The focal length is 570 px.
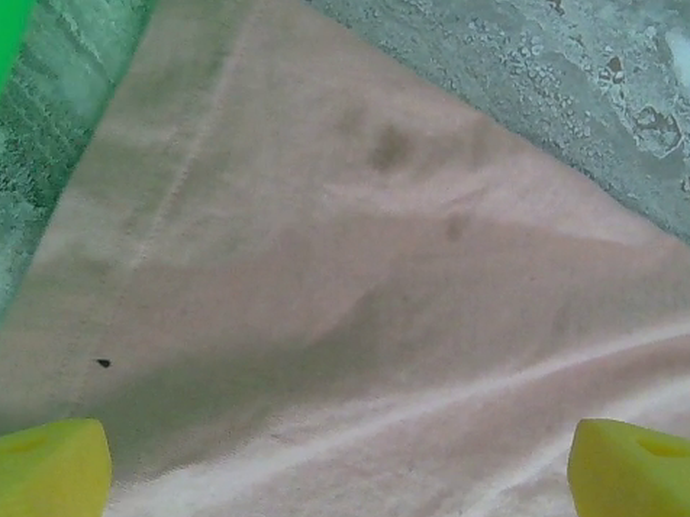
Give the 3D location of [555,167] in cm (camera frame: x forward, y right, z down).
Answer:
(19.3, 7.1, -3.1)

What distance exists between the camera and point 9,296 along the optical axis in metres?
0.149

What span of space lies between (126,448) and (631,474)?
0.135 meters

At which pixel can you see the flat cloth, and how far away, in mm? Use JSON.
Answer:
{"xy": [352, 325], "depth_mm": 180}

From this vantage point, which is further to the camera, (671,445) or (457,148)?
(457,148)

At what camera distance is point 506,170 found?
0.188 metres

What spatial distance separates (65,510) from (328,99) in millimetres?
124

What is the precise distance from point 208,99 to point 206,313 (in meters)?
0.061

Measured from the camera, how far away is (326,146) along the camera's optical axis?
0.553 ft

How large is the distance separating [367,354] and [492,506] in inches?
3.03

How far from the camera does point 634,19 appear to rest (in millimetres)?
194

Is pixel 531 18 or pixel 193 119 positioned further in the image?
pixel 531 18

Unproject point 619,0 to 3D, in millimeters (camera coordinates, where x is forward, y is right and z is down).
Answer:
(191, 93, -88)

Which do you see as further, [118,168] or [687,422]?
[687,422]

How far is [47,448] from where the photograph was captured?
0.258 feet

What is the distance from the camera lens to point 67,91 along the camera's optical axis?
0.478 feet

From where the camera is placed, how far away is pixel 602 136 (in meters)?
0.197

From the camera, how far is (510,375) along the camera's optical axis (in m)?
0.200
